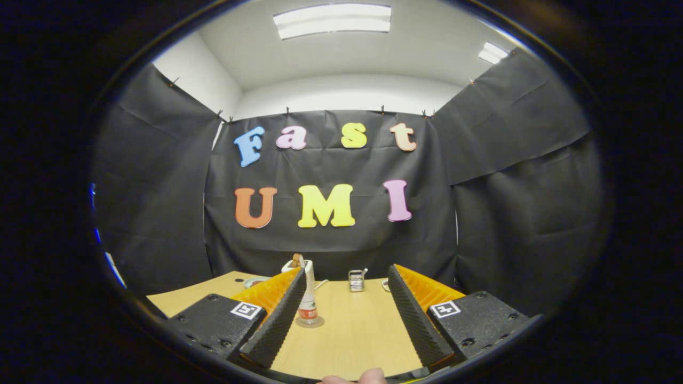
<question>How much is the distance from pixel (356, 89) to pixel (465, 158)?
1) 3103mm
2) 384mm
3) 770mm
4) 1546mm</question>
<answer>4</answer>
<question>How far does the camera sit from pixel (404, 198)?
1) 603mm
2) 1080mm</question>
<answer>2</answer>
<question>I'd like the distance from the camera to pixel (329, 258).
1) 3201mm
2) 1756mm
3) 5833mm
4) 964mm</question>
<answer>4</answer>
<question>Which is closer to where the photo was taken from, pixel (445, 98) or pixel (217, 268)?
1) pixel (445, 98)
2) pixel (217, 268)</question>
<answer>2</answer>
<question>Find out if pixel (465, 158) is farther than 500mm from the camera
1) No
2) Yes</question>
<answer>2</answer>
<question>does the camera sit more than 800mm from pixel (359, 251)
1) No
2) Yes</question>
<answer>2</answer>
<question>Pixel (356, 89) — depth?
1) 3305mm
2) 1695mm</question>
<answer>2</answer>
